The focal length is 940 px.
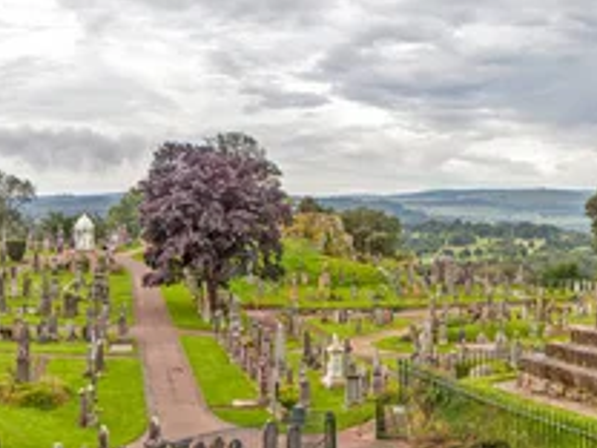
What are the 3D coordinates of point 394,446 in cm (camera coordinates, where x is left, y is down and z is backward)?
(-172, 398, -1673)

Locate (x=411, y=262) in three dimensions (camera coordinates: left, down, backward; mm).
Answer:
(-8021, 2751, -66225)

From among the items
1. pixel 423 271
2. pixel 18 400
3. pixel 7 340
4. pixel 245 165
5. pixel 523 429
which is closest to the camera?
pixel 523 429

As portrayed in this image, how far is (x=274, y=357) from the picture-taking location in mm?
27062

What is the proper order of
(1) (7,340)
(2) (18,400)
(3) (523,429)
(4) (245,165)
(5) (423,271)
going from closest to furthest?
(3) (523,429)
(2) (18,400)
(1) (7,340)
(4) (245,165)
(5) (423,271)

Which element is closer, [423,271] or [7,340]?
[7,340]

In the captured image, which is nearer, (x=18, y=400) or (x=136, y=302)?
(x=18, y=400)

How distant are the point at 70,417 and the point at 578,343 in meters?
12.3

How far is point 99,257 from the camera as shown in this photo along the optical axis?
61303 millimetres

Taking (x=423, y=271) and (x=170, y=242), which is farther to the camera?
(x=423, y=271)

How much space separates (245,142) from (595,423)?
67.5m

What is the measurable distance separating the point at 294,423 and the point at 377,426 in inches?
70.3

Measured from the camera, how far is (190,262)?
129ft

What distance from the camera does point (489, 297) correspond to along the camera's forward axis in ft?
156

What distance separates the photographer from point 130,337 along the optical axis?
3551 cm

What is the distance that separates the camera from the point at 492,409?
44.2 feet

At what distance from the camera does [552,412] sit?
13.5 m

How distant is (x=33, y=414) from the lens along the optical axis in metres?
22.5

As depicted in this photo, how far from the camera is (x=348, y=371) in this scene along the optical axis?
24.7 metres

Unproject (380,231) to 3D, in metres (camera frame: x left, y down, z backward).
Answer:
(-6.95, 0.63, -79.57)

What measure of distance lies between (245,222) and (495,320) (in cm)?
1204

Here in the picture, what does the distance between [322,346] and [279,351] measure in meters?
5.00

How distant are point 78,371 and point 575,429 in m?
19.4
